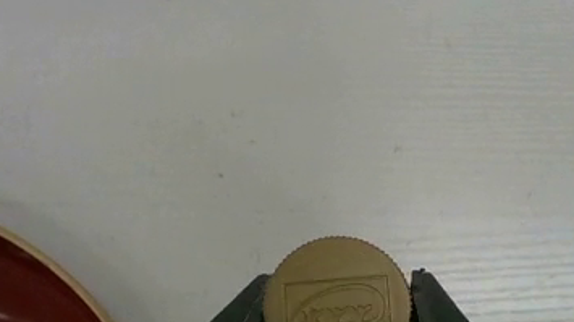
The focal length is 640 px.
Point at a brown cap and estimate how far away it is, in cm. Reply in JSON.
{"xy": [338, 305], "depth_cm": 11.3}
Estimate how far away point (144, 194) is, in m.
0.280
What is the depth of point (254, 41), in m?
0.300
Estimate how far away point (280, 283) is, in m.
0.114
